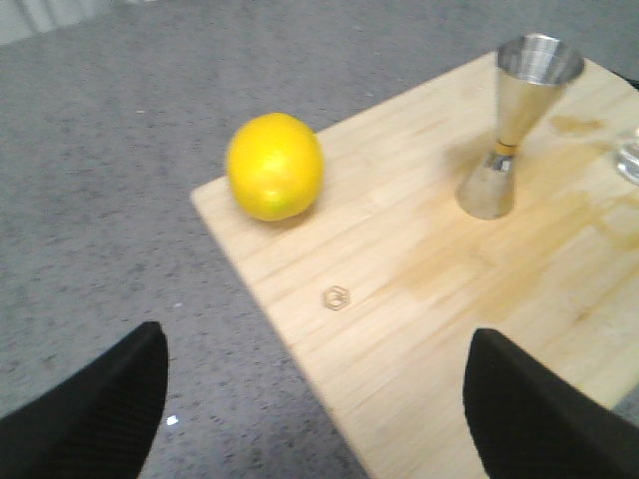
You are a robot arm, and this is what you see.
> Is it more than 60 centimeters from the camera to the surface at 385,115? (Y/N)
N
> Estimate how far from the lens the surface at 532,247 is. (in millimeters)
326 millimeters
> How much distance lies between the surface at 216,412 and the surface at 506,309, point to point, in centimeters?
18.1 centimeters
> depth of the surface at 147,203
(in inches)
15.0 inches
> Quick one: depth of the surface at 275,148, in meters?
0.302 meters
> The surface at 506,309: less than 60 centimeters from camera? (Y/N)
Y
